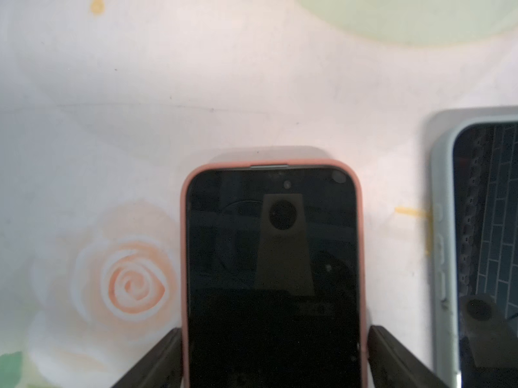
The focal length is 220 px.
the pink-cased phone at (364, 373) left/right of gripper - Right
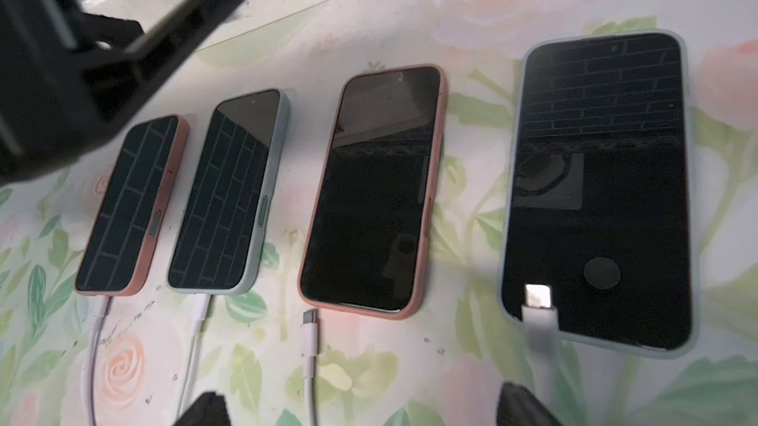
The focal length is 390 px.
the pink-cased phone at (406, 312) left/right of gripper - Right
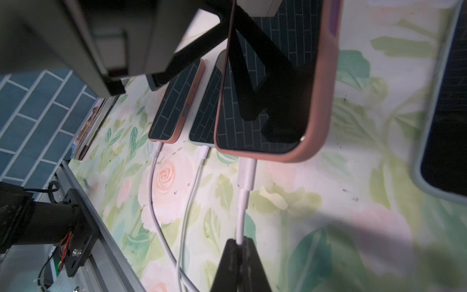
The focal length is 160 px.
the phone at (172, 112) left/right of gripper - Left
